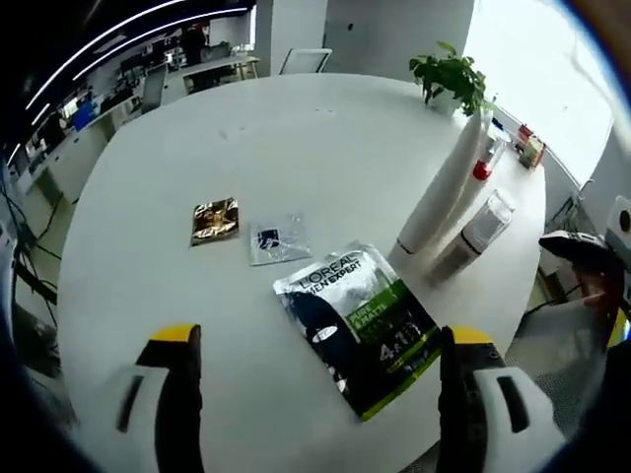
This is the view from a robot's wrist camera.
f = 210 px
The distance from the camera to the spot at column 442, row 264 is 18.1 cm.
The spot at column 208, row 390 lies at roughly 13.0 cm from the camera.
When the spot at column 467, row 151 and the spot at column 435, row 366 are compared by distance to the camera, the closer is the spot at column 467, row 151.
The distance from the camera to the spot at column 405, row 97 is 73.6 cm.
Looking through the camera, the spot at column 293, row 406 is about 13.3 cm away.
